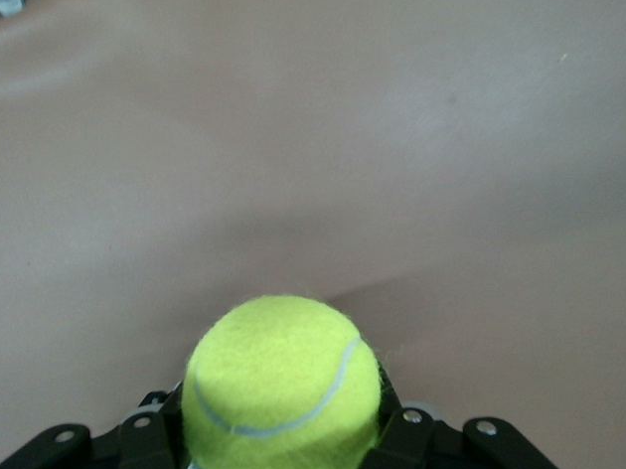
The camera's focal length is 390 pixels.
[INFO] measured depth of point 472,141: 0.400 m
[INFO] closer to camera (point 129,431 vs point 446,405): point 129,431
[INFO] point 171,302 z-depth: 0.450 m
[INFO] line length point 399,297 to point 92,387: 0.392 m
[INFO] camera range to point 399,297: 0.430 m
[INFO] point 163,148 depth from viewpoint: 0.424 m
